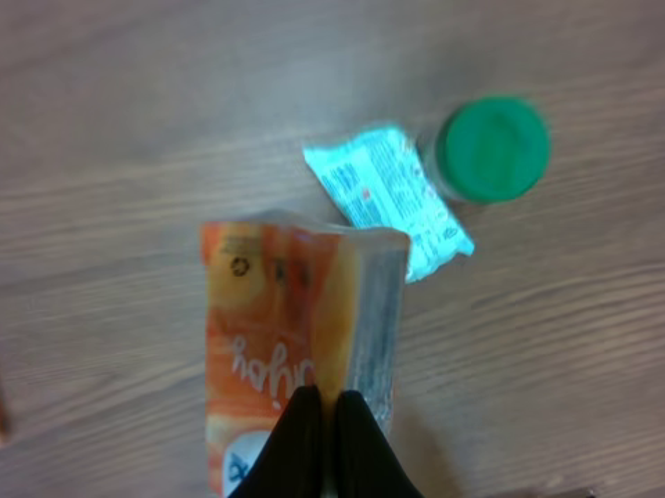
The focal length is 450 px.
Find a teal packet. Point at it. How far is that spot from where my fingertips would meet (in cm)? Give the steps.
Where the fingertips would meet: pixel (333, 412), depth ≈ 9.5 cm
Teal packet: pixel (367, 170), depth ≈ 32.6 cm
Ahead = object depth − fingertip depth = 32.6 − 9.5 = 23.1 cm
Right of the fingertips ≈ 2.5 cm
Down from the fingertips ≈ -9.0 cm
Total distance = √(ahead² + right² + down²) = √(23.1² + 2.5² + (-9.0)²) = 24.9 cm
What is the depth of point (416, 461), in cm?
38.3
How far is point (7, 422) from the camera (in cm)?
36.3
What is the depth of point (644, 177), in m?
0.362
